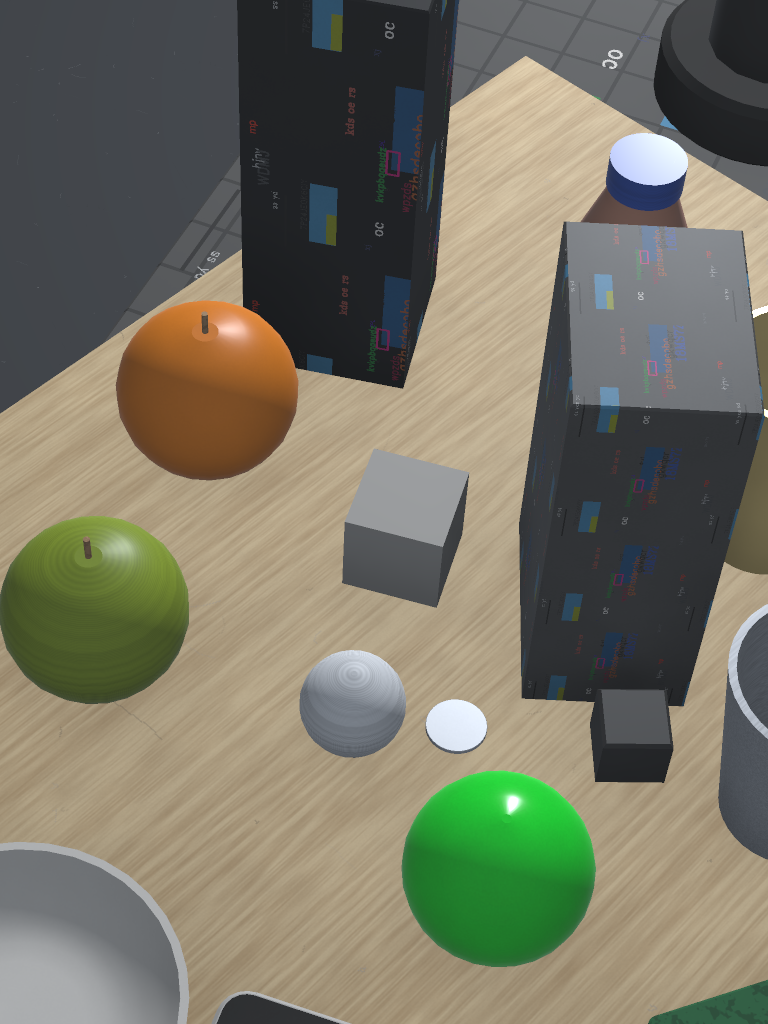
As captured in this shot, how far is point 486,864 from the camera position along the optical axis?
662mm

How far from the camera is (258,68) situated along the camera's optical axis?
760mm

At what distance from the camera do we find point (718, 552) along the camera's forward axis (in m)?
0.704

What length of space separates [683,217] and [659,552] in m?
0.157

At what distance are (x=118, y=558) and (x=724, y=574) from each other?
25.2 cm

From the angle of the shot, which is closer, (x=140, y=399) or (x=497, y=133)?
(x=140, y=399)

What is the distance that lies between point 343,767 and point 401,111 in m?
0.248

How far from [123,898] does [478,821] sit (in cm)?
12.8

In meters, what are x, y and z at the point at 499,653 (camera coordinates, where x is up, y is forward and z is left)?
(-0.056, 0.792, -0.045)

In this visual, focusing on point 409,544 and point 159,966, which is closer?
point 159,966

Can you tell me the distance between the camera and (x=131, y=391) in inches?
31.64

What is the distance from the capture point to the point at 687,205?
0.961m

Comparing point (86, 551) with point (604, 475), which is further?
point (86, 551)

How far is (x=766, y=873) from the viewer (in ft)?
2.411

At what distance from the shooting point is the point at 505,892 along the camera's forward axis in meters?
0.661

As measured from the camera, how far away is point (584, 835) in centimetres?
68.3

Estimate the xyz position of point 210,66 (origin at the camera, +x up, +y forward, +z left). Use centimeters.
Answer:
(48.4, 218.8, 18.8)
